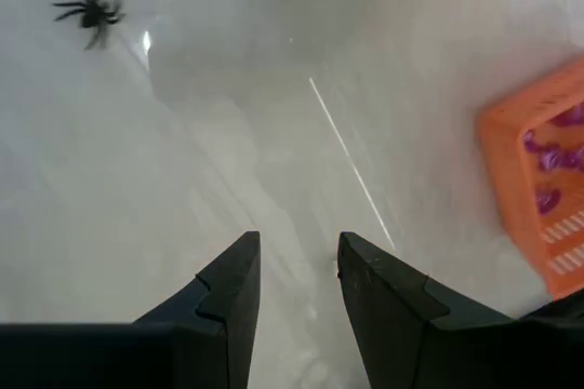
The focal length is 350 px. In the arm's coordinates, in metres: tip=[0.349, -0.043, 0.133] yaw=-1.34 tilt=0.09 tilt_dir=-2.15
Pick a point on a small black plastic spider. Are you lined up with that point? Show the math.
Small black plastic spider: at (100, 16)
Going straight down, the gripper lands at: (278, 137)
Error right in the image ≈ -0.098 m
Error up in the image ≈ 0.071 m
Image right, in the arm's axes = (cos(yaw), sin(yaw)) = (cos(-1.34), sin(-1.34)) = (0.229, -0.973)
Image up, in the arm's axes = (-sin(yaw), cos(yaw)) = (0.973, 0.229)
Move = error right · image right + error up · image up = -0.098 · (0.229, -0.973) + 0.071 · (0.973, 0.229) = (0.047, 0.112) m
New position = tip + move = (0.349, -0.043) + (0.047, 0.112) = (0.396, 0.069) m
Distance to move = √(0.047² + 0.112²) = 0.121 m
Lined up (within 0.02 m)? 0.121 ≥ 0.02, so no
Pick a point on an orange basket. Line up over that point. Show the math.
Orange basket: at (552, 130)
Going straight down, the gripper lands at: (278, 137)
Error right in the image ≈ 0.200 m
Error up in the image ≈ -0.001 m
Image right, in the arm's axes = (cos(yaw), sin(yaw)) = (cos(-1.34), sin(-1.34)) = (0.229, -0.973)
Image up, in the arm's axes = (-sin(yaw), cos(yaw)) = (0.973, 0.229)
Move = error right · image right + error up · image up = 0.200 · (0.229, -0.973) + (-0.001) · (0.973, 0.229) = (0.045, -0.195) m
New position = tip + move = (0.349, -0.043) + (0.045, -0.195) = (0.394, -0.238) m
Distance to move = √(0.045² + (-0.195)²) = 0.200 m
Lined up before the move (within 0.02 m)? 0.200 ≥ 0.02, so no
